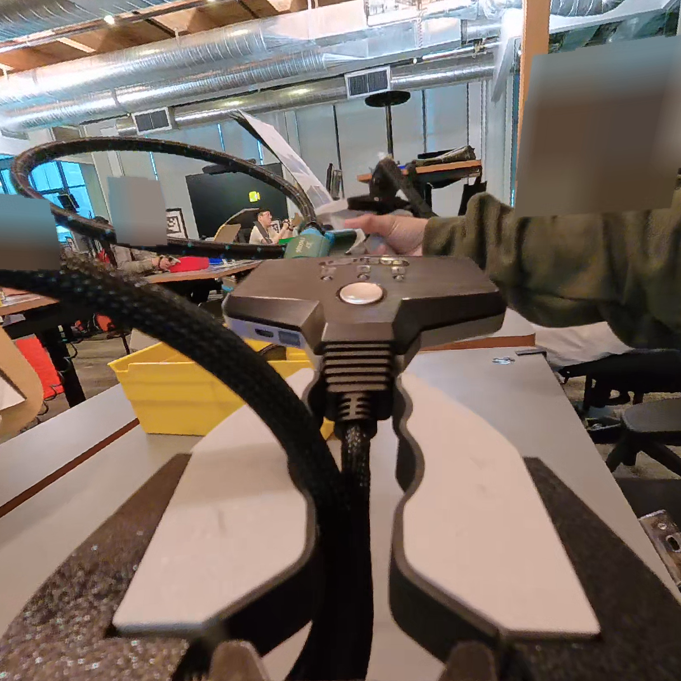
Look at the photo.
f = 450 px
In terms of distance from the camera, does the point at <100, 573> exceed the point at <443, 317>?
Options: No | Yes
No
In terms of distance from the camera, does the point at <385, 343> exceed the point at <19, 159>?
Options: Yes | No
No
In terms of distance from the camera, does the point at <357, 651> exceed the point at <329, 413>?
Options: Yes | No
No
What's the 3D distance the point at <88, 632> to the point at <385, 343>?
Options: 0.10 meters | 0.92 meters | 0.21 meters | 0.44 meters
0.10 meters
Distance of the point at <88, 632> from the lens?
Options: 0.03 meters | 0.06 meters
0.06 meters
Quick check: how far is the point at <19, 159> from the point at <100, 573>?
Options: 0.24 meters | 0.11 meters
0.24 meters
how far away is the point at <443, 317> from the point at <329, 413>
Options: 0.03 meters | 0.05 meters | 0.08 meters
0.05 meters
